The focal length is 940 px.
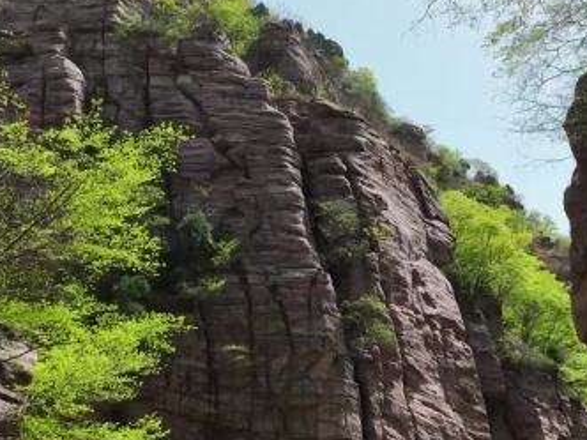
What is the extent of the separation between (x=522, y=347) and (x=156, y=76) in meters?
16.5

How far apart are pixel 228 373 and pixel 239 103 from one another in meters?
10.9

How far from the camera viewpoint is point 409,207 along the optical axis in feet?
116

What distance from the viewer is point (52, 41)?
1324 inches

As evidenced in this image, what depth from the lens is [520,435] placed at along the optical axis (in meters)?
31.2

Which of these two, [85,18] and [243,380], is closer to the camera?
[243,380]

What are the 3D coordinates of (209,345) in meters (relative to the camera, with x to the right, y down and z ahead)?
(-2.39, 3.58, 26.94)

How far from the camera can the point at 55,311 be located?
16.2m

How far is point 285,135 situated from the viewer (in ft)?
107

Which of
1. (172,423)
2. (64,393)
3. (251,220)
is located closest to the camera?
(64,393)

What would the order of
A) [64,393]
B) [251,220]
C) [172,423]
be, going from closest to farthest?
[64,393] < [172,423] < [251,220]

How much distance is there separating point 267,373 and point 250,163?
26.7 feet

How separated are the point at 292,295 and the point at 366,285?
2.87 m

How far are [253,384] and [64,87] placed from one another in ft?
40.0

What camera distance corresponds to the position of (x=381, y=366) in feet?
89.7

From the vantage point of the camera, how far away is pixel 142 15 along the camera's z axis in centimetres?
3703

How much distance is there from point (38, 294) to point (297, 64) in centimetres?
2486

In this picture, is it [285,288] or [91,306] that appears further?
[285,288]

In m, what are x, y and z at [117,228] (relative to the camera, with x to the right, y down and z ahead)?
(-3.71, 0.19, 19.97)

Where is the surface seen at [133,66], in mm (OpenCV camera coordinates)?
(-5734, -5515, 33904)

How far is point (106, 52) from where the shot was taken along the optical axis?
34233 mm

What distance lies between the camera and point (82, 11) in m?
35.6
